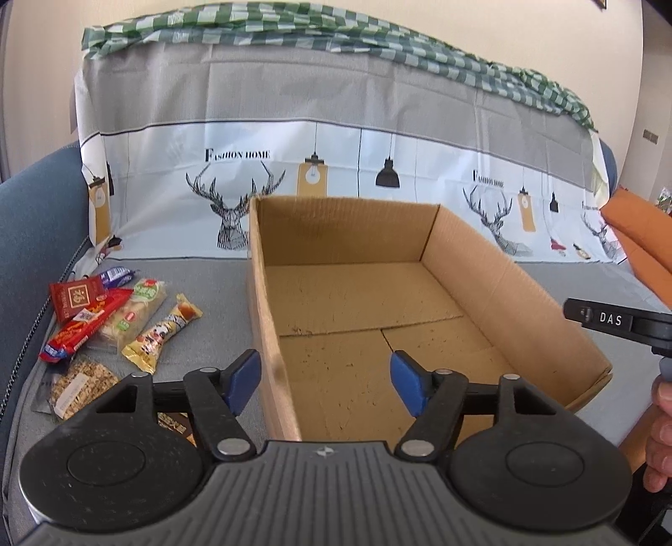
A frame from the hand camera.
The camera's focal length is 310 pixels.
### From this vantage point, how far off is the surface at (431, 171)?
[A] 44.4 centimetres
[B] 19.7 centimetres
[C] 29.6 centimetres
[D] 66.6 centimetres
D

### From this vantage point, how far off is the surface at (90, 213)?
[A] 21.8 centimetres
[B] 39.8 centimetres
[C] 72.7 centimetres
B

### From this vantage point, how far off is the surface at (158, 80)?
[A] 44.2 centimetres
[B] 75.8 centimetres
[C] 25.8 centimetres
A

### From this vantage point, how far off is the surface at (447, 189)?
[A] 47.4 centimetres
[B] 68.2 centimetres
B

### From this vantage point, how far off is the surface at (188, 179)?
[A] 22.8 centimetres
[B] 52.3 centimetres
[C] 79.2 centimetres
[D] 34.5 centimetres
B

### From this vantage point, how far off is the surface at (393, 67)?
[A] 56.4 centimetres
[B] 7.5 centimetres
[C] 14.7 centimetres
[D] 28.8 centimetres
A

